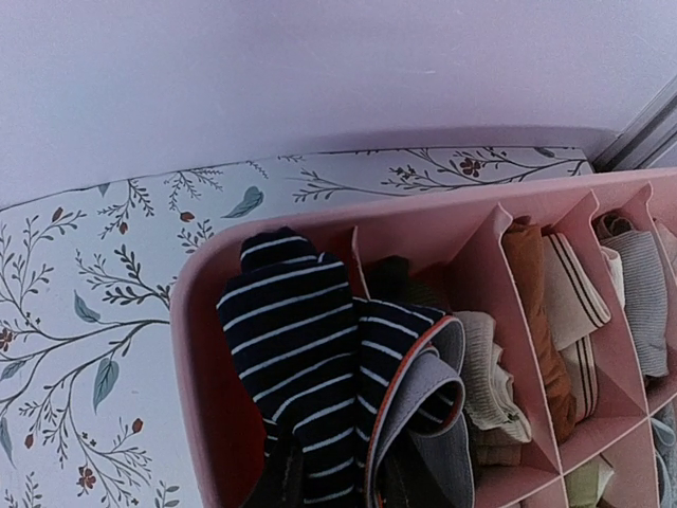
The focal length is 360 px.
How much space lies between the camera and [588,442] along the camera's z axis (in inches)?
4.73

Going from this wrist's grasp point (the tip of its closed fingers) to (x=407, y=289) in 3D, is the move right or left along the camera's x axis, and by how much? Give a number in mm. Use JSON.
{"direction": "right", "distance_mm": 27}

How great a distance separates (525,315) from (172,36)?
0.196 meters

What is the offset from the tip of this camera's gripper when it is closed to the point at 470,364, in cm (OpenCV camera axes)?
(5.1, -0.7, 4.1)

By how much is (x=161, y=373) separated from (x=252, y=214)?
105 mm

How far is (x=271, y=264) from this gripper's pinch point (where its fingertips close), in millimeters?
53

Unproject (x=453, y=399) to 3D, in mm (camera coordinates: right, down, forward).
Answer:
(32, 41, 92)

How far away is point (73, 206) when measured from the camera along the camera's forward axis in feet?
0.653

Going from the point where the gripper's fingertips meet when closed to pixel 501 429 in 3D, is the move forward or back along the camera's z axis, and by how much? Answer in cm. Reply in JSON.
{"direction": "forward", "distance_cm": 3.4}

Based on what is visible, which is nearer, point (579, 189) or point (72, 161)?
point (579, 189)

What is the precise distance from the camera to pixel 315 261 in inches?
3.83

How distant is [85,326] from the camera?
172mm

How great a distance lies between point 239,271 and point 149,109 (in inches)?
4.56

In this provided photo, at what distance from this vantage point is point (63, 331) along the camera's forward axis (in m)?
0.169

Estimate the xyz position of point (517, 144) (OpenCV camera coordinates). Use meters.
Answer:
(0.137, -0.082, 0.246)

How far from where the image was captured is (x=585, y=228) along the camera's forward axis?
0.488 feet

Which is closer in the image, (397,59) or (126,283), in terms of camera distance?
(397,59)

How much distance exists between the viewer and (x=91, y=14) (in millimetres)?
103

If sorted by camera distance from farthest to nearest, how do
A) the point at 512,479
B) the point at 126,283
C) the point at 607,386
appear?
the point at 126,283 → the point at 607,386 → the point at 512,479

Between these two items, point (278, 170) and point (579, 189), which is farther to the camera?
point (278, 170)

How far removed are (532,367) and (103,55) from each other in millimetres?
229

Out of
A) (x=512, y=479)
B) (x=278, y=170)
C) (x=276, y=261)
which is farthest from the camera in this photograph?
(x=278, y=170)

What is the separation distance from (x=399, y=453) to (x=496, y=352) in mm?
76

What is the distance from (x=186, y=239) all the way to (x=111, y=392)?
9.9cm

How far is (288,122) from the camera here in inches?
7.78

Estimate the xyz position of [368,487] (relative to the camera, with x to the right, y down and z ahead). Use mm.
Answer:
(7, 57, 74)

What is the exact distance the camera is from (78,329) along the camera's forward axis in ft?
0.562
